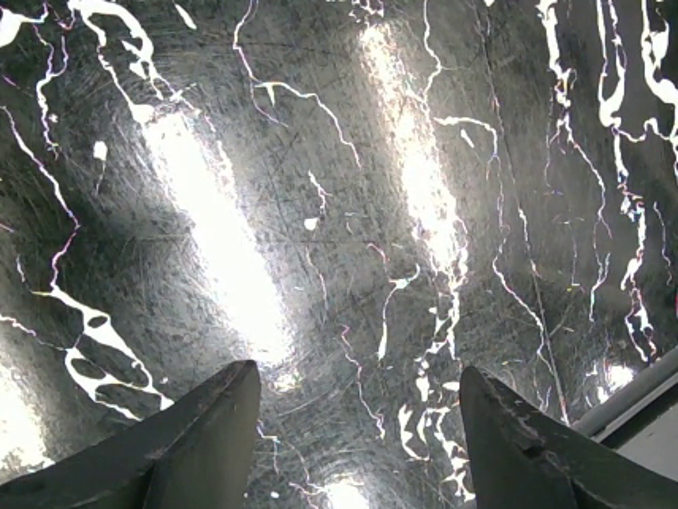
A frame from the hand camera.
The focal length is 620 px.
Q: Verify: the surface at (418, 422) has smaller depth from the camera than the surface at (325, 130). True or false?
A: False.
Q: Depth of the surface at (512, 273) from the viewer? [centimetres]
A: 33.5 centimeters.
Q: I'd like the distance from the camera to the surface at (504, 81). [centimetres]
A: 30.9 centimeters.
Q: Compute the depth of the surface at (464, 116) in camera coordinates. [centimetres]
A: 30.2 centimeters.
Q: Find the distance between the surface at (583, 362) and the camera. [centimetres]
A: 37.5 centimeters.
